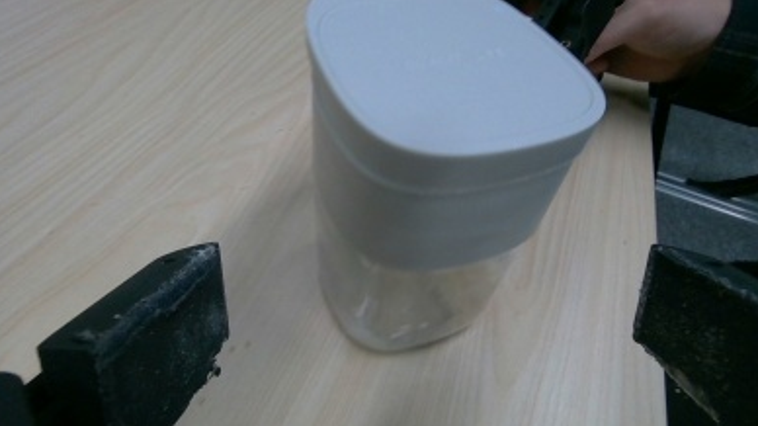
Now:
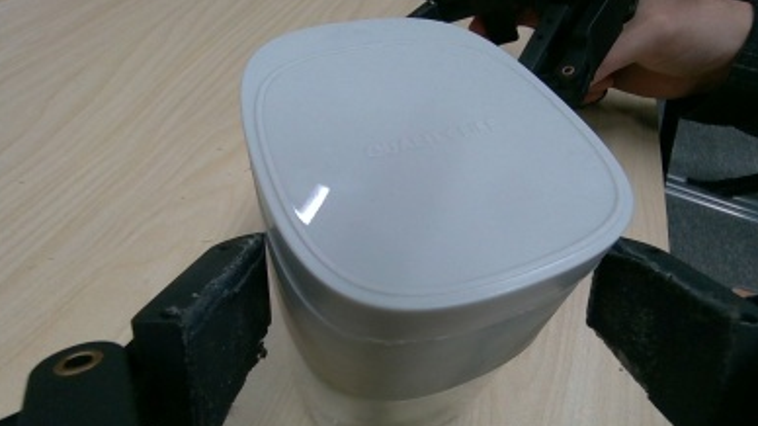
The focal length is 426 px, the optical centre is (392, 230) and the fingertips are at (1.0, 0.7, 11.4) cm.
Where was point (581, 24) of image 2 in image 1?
[577, 3]
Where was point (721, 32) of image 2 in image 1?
[703, 16]
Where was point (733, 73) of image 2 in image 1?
[713, 55]
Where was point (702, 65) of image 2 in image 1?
[686, 47]
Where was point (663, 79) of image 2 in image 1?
[653, 62]
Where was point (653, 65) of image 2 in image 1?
[642, 47]
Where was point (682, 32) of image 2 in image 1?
[667, 15]
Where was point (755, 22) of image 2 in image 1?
[732, 8]
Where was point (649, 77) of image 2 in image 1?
[640, 60]
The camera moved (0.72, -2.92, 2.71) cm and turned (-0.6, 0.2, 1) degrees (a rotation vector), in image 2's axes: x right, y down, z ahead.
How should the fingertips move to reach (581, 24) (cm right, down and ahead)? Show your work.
Same point in image 1: (577, 3)
Lens distortion: small
With the camera's turn undone = (577, 3) rotated by (0.6, -0.2, -1) degrees = (572, -6)
Parallax in y = -6 − 24 = -30 px
Pixels from centre = -6 − 230 = -236 px
Depth = (focal length × move down − pixels from centre × move ahead) / parallax = (426 × (-2.92) − (-236) × 2.71) / (-30) = (-1243.92 − (-639.56)) / (-30) = -604.36 / (-30) = 20.1 cm
Right of the camera = (x − centre x) × depth / focal length = (581 − 392) × 20.1 / 426 = 8.9 cm
Down from the camera = (y − centre y) × depth / focal length = (24 − 230) × 20.1 / 426 = -9.7 cm
From the fingertips = (right, down, depth) − fingertips = (8.9, -9.7, 20.1) − (1.0, 0.7, 11.4) = (7.9, -10.4, 8.7) cm
Would closing now pinch that exact spot? no
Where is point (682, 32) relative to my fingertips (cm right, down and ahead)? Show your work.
Same point in image 1: (667, 15)
Lens distortion: small
With the camera's turn undone = (667, 15) rotated by (0.6, -0.2, -1) degrees = (663, 5)
Parallax in y = 5 − 32 = -27 px
Pixels from centre = 5 − 230 = -225 px
Depth = (focal length × move down − pixels from centre × move ahead) / parallax = (426 × (-2.92) − (-225) × 2.71) / (-27) = (-1243.92 − (-609.75)) / (-27) = -634.17 / (-27) = 23.5 cm
Right of the camera ≈ 16.2 cm
Down from the camera ≈ -11.1 cm
From the fingertips = (right, down, depth) − fingertips = (16.2, -11.1, 23.5) − (1.0, 0.7, 11.4) = (15.2, -11.8, 12.1) cm
Would closing now pinch that exact spot? no
